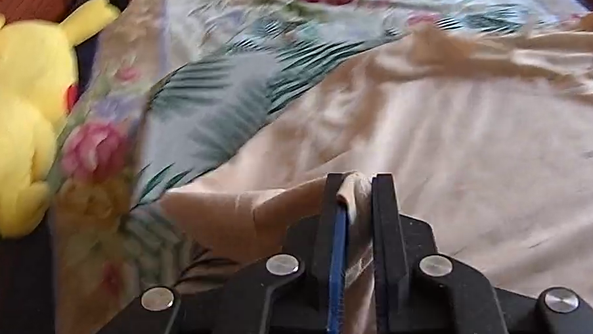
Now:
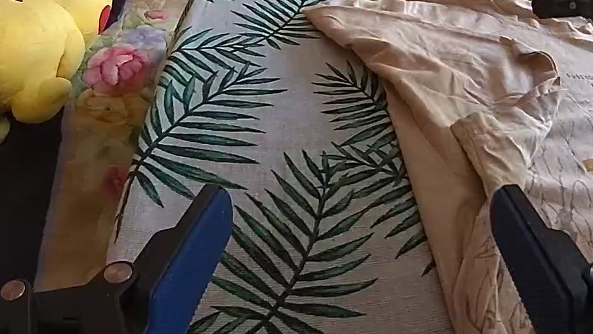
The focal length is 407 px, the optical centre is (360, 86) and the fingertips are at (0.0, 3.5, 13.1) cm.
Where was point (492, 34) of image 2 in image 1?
[491, 115]
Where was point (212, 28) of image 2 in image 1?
[172, 164]
